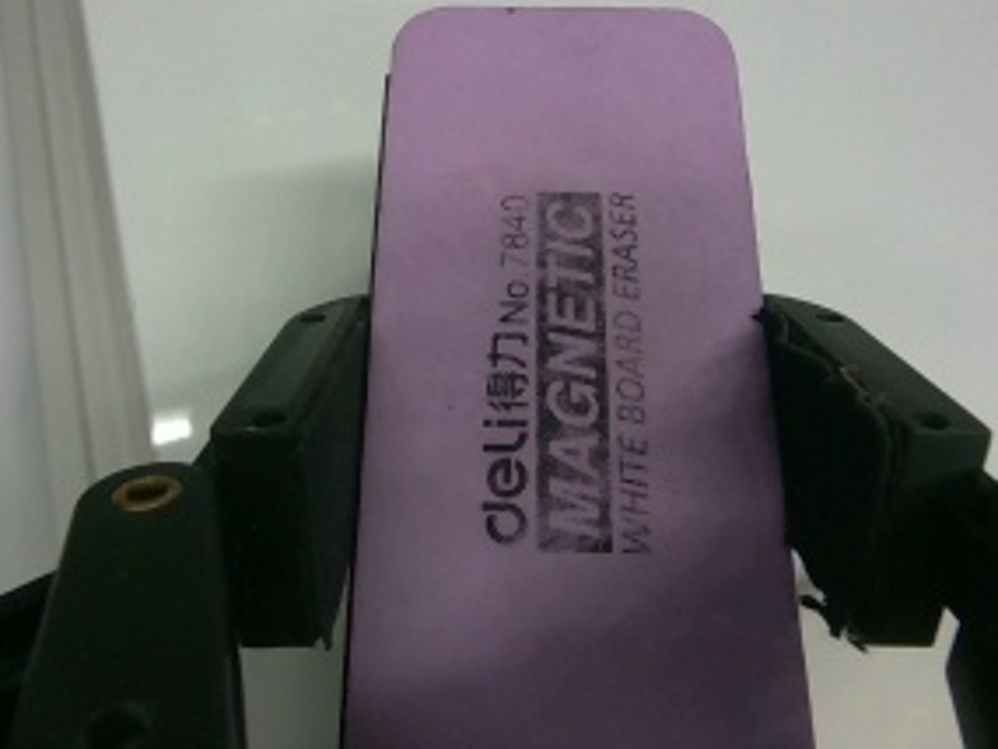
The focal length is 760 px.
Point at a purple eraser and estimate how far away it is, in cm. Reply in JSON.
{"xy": [576, 621], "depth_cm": 7.6}
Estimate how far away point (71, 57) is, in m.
0.172
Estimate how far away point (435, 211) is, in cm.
9.2
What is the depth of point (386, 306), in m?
0.088
